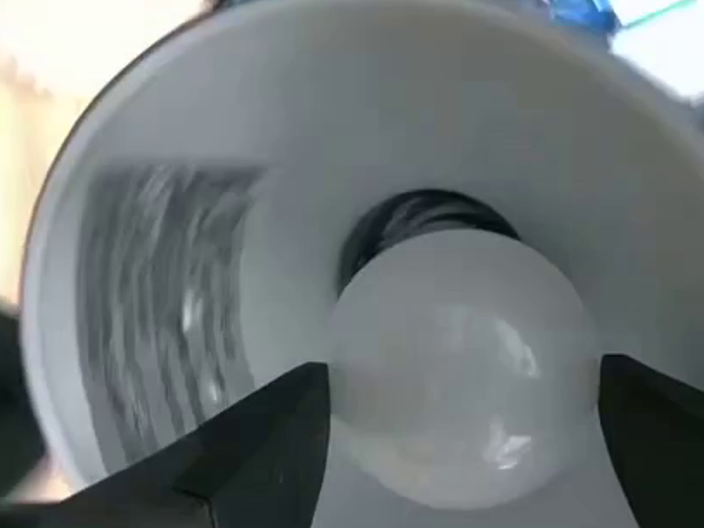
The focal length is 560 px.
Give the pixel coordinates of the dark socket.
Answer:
[410,208]

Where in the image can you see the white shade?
(165, 231)

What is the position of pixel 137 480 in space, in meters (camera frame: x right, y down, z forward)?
(-0.023, 0.024, 0.063)

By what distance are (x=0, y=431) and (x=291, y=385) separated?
12.53 inches

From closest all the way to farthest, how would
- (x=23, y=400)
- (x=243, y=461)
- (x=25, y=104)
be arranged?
(x=243, y=461)
(x=23, y=400)
(x=25, y=104)

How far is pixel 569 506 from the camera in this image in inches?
4.37

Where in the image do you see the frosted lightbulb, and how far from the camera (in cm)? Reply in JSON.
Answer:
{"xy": [457, 343], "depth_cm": 10.0}

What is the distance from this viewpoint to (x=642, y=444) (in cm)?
8.2

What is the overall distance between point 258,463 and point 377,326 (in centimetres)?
4.0

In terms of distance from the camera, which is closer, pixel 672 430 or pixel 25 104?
pixel 672 430

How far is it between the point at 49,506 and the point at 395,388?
0.233 feet

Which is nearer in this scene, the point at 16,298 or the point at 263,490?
the point at 263,490

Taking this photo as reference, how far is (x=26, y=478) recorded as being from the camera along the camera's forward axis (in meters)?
0.339

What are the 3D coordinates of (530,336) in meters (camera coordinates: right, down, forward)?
(0.032, 0.013, 0.098)

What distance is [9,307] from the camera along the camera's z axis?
36.4cm

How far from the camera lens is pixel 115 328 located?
0.385 ft

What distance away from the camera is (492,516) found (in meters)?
0.116

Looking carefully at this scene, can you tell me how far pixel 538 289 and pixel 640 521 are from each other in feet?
0.137

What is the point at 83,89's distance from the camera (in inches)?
17.90

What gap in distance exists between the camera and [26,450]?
344 millimetres
